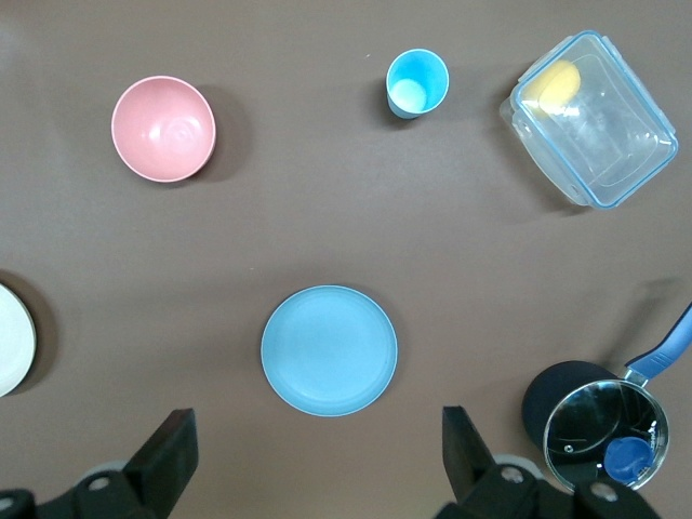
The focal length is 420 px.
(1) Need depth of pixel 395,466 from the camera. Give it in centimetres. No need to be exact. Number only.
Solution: 66
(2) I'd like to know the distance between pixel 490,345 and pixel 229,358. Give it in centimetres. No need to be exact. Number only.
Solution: 40
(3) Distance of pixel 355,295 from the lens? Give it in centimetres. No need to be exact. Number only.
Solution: 62
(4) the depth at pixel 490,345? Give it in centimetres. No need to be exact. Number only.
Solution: 63
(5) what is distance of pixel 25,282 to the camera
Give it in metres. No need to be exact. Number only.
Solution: 0.62
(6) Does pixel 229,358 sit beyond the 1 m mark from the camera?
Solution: No
